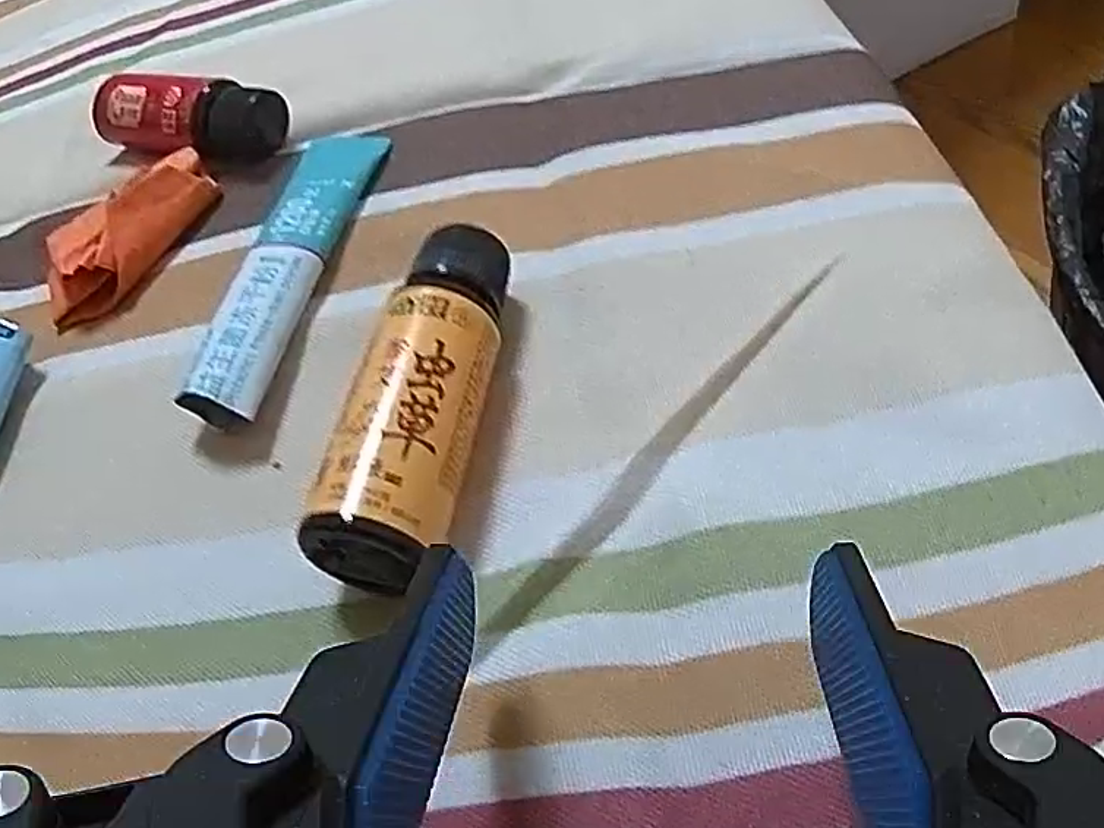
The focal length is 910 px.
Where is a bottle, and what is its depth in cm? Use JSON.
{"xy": [393, 466], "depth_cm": 13.8}
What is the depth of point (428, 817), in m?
0.119
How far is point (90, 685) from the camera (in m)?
0.136
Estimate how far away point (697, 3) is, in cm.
26.2
